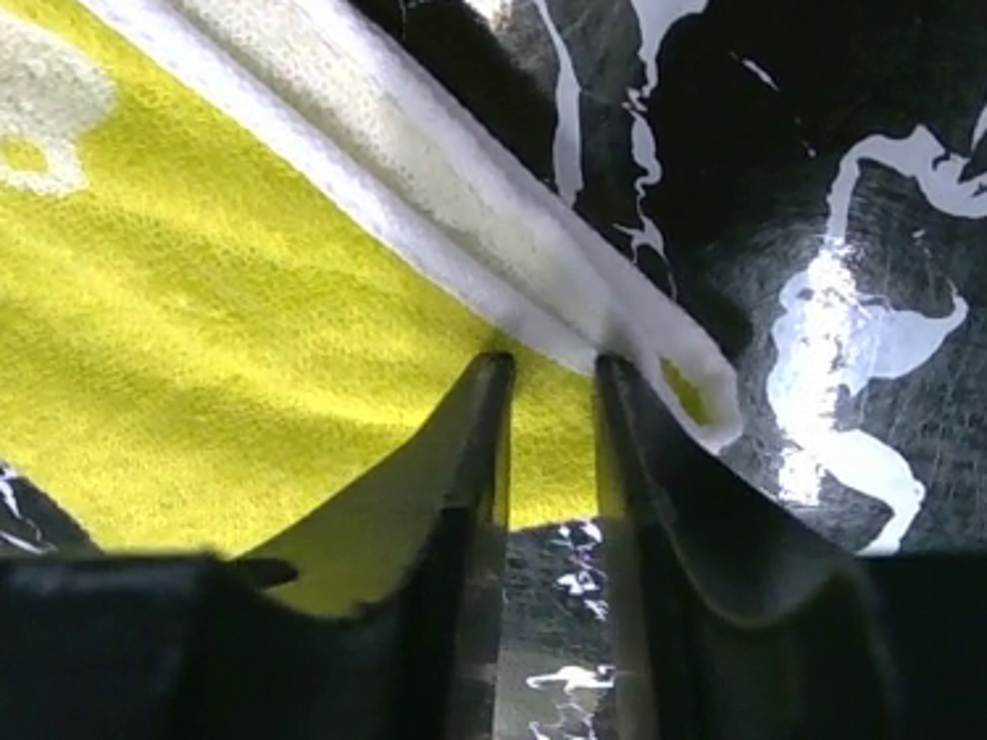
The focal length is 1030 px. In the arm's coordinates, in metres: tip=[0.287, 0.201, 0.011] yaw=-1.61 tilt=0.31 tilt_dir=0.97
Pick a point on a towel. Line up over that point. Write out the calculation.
Towel: at (59, 140)
Going straight down, the gripper lands at: (550, 380)
Offset right in the image: about -0.062 m
Offset up in the image: about 0.038 m
Image right, in the arm's axes = (cos(yaw), sin(yaw)) = (cos(-1.61), sin(-1.61)) = (-0.039, -0.999)
Image up, in the arm's axes = (-sin(yaw), cos(yaw)) = (0.999, -0.039)
Move = offset right * image right + offset up * image up = -0.062 * (-0.039, -0.999) + 0.038 * (0.999, -0.039) = (0.040, 0.060) m
Goal = tip + move = (0.287, 0.201) + (0.040, 0.060) = (0.327, 0.261) m
Distance to move = sqrt(0.040^2 + 0.060^2) = 0.072 m
Lined up to begin with (within 0.02 m)? 0.072 >= 0.02, so no
